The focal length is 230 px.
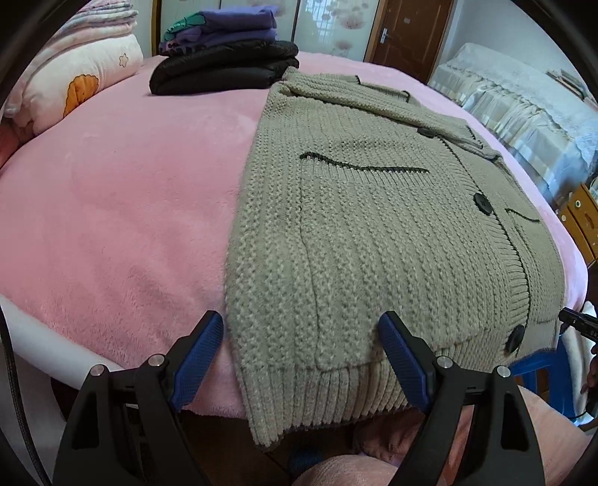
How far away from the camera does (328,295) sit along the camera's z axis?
116mm

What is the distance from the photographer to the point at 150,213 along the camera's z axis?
0.14m

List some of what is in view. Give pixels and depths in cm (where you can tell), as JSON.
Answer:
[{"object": "cardigan", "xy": [374, 232], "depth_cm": 14.4}, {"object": "patterned pillow", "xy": [79, 86]}, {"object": "pink blanket", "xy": [123, 209], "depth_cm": 13.5}]

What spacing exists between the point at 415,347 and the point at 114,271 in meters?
0.17

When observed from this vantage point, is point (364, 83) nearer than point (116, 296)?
No

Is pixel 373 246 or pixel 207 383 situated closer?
pixel 207 383

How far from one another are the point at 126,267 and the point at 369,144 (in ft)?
0.81

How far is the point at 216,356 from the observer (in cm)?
10.5

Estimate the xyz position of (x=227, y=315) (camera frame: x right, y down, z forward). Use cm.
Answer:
(-3.6, 3.1, 10.8)

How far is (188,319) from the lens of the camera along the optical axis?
10.9 cm

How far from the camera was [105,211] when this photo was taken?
131mm

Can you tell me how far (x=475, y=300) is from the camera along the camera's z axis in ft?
0.44

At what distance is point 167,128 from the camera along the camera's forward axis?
0.689 ft

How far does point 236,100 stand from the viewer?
278mm

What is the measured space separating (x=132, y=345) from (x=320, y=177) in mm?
171

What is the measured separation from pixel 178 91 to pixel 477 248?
49.7 cm

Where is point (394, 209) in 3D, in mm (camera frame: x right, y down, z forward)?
(73, -34, 164)

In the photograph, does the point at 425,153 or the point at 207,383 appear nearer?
the point at 207,383
